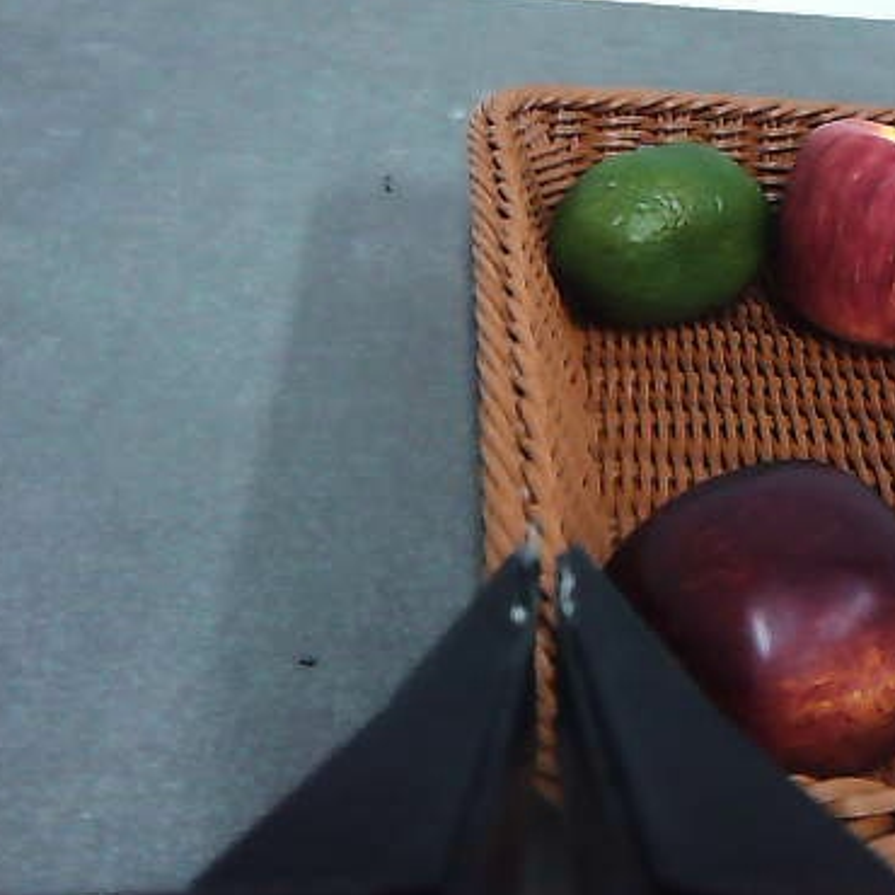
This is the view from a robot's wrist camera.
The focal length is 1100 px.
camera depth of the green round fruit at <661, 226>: 13.2 in.
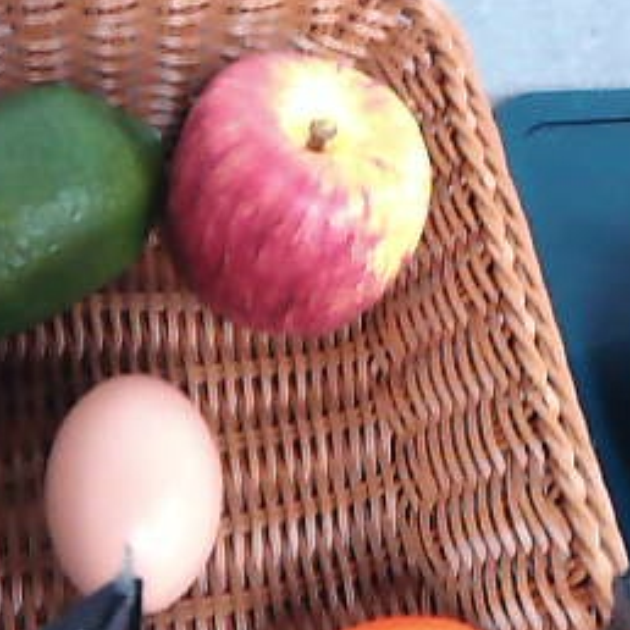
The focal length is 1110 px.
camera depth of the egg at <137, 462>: 10.7 in.
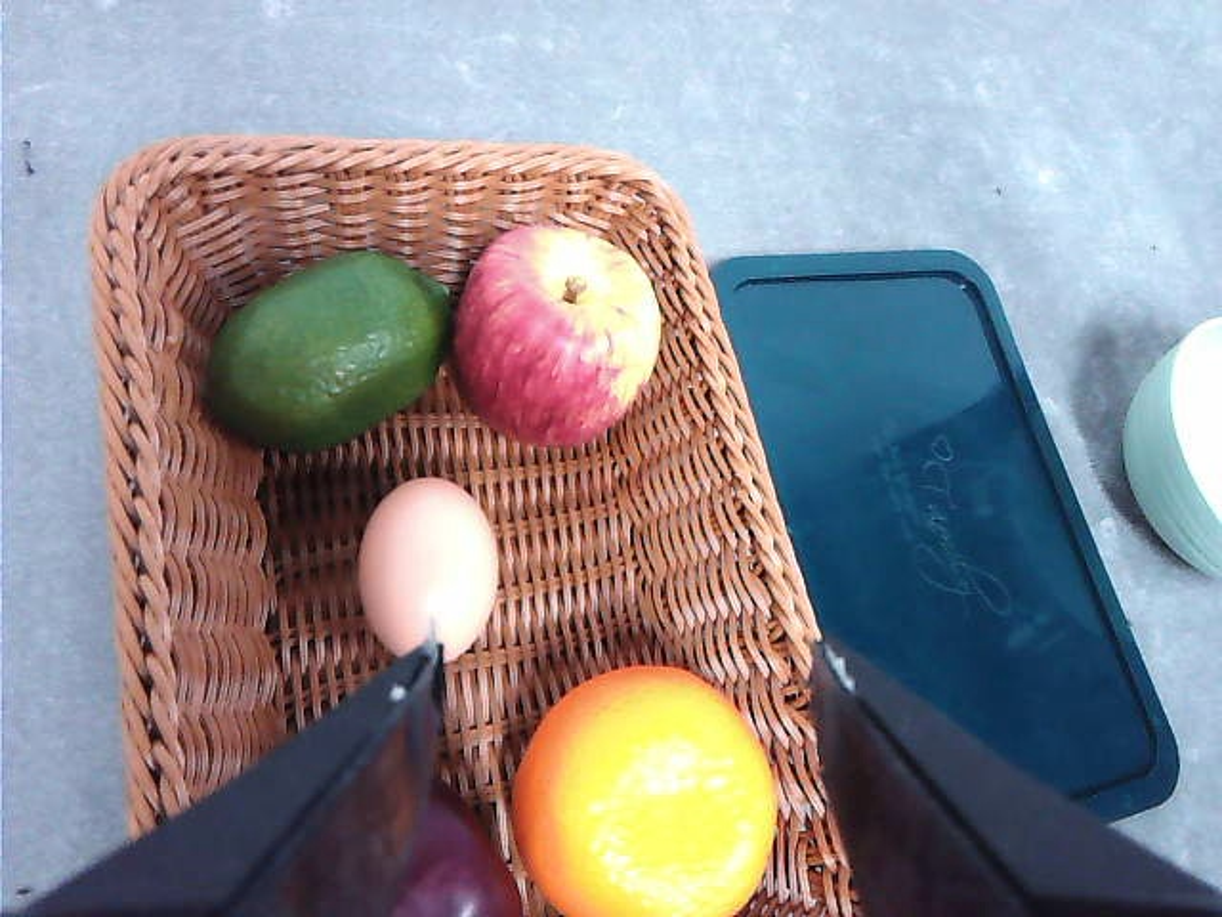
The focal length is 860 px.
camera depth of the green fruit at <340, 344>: 10.5 in.
